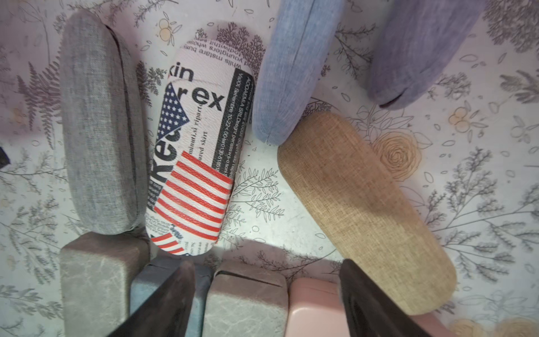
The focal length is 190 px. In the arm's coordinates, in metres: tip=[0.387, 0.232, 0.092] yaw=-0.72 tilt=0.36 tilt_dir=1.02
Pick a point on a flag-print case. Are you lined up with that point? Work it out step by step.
Flag-print case: pixel (198, 152)
Going straight down, the gripper lands at: (273, 214)
Offset right in the picture ~ -0.055 m
Offset up in the picture ~ 0.055 m
Picture right, in the arm's axes = (cos(yaw), sin(yaw)) = (cos(-0.72), sin(-0.72)) = (0.752, -0.659)
Picture up, in the arm's axes = (-sin(yaw), cos(yaw)) = (0.659, 0.752)
Move = offset right * picture right + offset up * picture up = -0.055 * (0.752, -0.659) + 0.055 * (0.659, 0.752) = (-0.005, 0.078) m
Goal = tip + move = (0.387, 0.232) + (-0.005, 0.078) = (0.382, 0.310) m
Length of the move = sqrt((-0.005)**2 + 0.078**2) = 0.078 m
Lined up (within 0.02 m)? 0.078 >= 0.02, so no
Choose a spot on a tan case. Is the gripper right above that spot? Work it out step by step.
Tan case: pixel (364, 210)
Going straight down, the gripper lands at: (273, 214)
Offset right in the picture ~ 0.068 m
Offset up in the picture ~ 0.016 m
Picture right, in the arm's axes = (cos(yaw), sin(yaw)) = (cos(-0.72), sin(-0.72)) = (0.752, -0.659)
Picture up, in the arm's axes = (-sin(yaw), cos(yaw)) = (0.659, 0.752)
Move = offset right * picture right + offset up * picture up = 0.068 * (0.752, -0.659) + 0.016 * (0.659, 0.752) = (0.062, -0.033) m
Goal = tip + move = (0.387, 0.232) + (0.062, -0.033) = (0.449, 0.199) m
Length of the move = sqrt(0.062**2 + (-0.033)**2) = 0.070 m
Lined up (within 0.02 m)? 0.070 >= 0.02, so no
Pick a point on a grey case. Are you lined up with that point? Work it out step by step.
Grey case: pixel (102, 125)
Going straight down, the gripper lands at: (273, 214)
Offset right in the picture ~ -0.126 m
Offset up in the picture ~ 0.073 m
Picture right, in the arm's axes = (cos(yaw), sin(yaw)) = (cos(-0.72), sin(-0.72)) = (0.752, -0.659)
Picture up, in the arm's axes = (-sin(yaw), cos(yaw)) = (0.659, 0.752)
Move = offset right * picture right + offset up * picture up = -0.126 * (0.752, -0.659) + 0.073 * (0.659, 0.752) = (-0.047, 0.138) m
Goal = tip + move = (0.387, 0.232) + (-0.047, 0.138) = (0.340, 0.370) m
Length of the move = sqrt((-0.047)**2 + 0.138**2) = 0.146 m
Lined up (within 0.02 m)? 0.146 >= 0.02, so no
